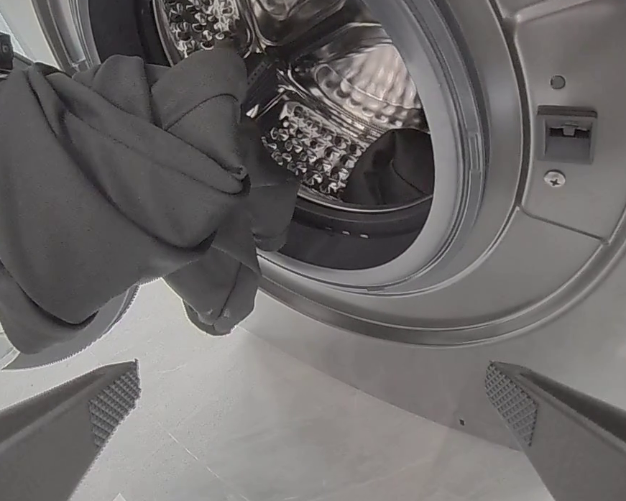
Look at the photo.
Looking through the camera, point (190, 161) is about 16.4 cm away.
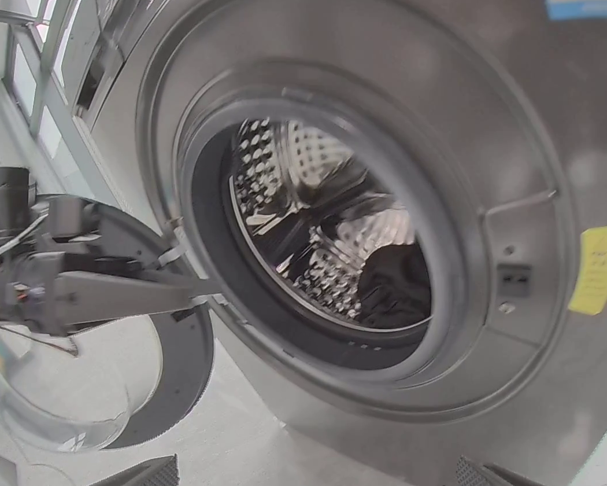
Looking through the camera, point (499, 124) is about 12.8 cm away.
